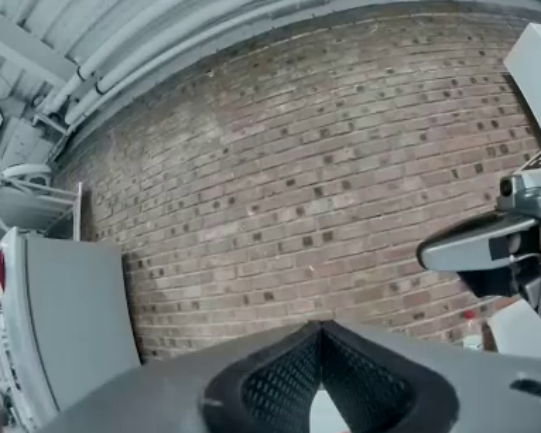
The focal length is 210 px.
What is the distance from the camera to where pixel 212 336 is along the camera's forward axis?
90.0cm

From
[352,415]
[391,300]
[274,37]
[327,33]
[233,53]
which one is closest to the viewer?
[352,415]

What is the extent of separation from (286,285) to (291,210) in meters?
0.295

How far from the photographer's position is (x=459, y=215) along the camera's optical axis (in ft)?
1.949

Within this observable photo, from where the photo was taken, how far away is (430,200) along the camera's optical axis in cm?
64.5

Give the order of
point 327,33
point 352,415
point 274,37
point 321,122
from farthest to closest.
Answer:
point 274,37, point 327,33, point 321,122, point 352,415

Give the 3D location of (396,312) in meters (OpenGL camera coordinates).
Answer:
(0.441, -0.352, -0.641)

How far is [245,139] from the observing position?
0.966 metres

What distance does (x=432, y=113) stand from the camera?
67.2cm

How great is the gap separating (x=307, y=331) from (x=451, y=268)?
0.140 m

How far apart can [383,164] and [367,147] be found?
94 mm

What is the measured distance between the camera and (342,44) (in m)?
0.867

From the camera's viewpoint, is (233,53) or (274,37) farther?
(233,53)

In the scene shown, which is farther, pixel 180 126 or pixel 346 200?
pixel 180 126

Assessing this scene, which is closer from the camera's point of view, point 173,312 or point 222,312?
point 222,312

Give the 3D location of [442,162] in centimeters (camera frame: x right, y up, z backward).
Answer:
(65.4, 21.8, -64.0)

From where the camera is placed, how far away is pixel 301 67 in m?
0.924

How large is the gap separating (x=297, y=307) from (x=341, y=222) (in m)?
0.368

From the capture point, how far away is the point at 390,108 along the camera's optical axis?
742mm

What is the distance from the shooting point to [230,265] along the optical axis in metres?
0.905

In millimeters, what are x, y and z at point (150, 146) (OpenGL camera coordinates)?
(-729, 411, -1213)

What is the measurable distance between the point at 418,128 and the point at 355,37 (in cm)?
61.9

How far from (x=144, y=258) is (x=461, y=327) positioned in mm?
1496
